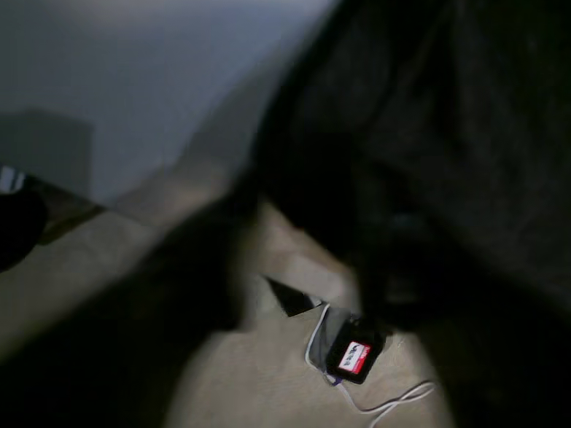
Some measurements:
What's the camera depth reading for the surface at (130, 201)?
~162 millimeters

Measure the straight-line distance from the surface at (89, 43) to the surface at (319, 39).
~84 millimeters

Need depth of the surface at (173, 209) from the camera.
~163 millimeters

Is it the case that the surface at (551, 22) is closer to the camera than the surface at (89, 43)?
yes

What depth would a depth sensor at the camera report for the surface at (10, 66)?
~152 millimeters

